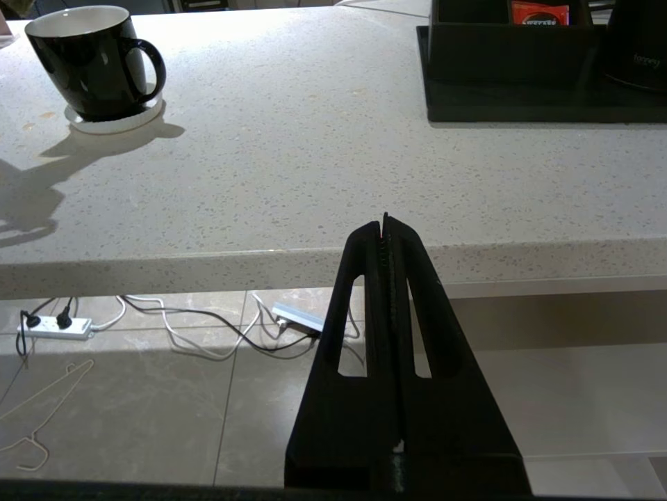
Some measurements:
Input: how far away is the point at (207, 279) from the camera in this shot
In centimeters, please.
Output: 30.6
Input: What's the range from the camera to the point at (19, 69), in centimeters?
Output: 60.4
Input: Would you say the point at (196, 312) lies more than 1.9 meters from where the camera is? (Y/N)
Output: N
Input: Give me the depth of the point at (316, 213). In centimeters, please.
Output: 33.8
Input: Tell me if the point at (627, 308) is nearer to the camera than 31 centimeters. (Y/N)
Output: N
